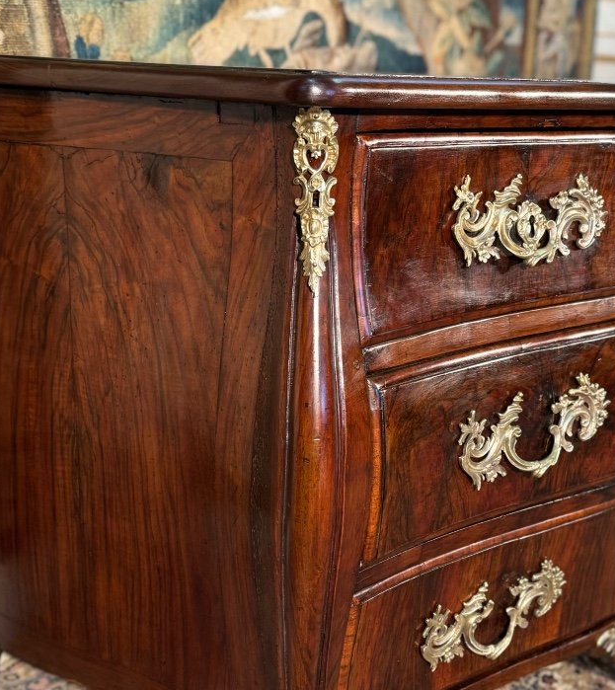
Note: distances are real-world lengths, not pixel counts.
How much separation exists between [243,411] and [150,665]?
0.41m

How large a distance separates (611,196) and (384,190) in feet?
1.38

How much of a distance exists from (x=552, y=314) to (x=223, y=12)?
90 centimetres

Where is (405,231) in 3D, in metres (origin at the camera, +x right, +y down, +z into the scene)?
(0.10, -0.12, 1.11)

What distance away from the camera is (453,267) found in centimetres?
117

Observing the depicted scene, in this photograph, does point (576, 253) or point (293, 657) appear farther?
point (576, 253)

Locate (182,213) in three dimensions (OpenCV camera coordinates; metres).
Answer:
(-0.13, -0.14, 1.11)

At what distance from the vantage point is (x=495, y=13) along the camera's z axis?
2511 millimetres

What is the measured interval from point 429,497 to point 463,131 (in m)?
0.41

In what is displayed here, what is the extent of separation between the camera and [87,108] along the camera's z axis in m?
1.17

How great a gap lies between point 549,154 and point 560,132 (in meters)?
0.03

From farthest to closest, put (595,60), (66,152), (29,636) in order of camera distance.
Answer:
(595,60), (29,636), (66,152)

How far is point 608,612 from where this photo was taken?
1538 millimetres

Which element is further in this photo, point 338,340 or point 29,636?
point 29,636

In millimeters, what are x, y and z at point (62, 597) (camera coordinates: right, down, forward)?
(-324, 335, 1372)

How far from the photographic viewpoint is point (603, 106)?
1239mm

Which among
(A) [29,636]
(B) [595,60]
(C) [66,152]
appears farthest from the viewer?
(B) [595,60]

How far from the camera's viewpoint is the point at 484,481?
124 centimetres

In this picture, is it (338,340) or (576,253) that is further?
(576,253)

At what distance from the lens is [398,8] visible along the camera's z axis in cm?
225

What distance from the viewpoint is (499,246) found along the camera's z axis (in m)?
1.22

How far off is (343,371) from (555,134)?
429 mm

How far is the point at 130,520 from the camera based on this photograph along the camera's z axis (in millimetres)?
1252
